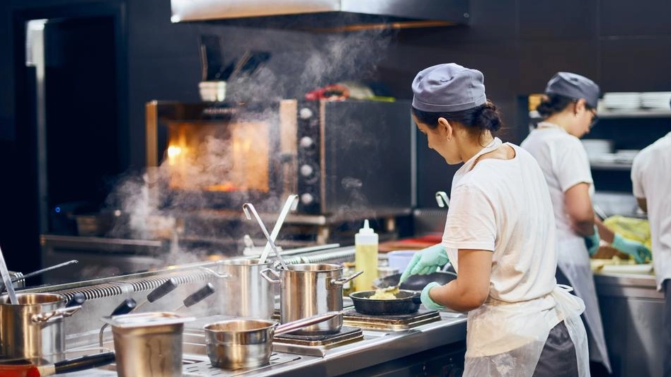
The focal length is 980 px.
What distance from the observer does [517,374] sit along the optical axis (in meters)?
2.84

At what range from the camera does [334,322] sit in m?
2.92

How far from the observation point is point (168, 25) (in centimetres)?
704

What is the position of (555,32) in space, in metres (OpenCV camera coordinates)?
(1.28, -0.91, 5.69)

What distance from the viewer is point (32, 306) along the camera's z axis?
245 centimetres

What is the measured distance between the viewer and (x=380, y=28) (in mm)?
5929

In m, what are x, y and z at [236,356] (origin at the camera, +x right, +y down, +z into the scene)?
(-0.26, 0.44, 2.54)

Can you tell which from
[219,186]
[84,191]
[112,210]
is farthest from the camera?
[84,191]

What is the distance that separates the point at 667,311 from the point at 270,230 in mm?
2201

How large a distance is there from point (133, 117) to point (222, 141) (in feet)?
5.95

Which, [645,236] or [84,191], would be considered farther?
[84,191]

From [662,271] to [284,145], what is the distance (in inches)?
81.5

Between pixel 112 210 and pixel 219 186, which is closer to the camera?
pixel 219 186

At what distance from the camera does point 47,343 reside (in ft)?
8.17

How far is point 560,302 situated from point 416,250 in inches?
76.3

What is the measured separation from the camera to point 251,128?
18.0 ft

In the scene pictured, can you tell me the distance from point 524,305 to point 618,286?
6.86ft

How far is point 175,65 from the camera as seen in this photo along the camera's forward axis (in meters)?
7.04

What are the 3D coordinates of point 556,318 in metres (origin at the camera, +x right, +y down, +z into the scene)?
(0.66, 0.39, 2.90)

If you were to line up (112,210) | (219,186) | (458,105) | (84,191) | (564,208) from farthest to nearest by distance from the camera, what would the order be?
(84,191) > (112,210) > (219,186) > (564,208) > (458,105)

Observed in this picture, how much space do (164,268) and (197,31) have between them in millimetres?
3661

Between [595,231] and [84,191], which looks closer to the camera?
[595,231]

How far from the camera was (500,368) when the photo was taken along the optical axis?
9.30ft
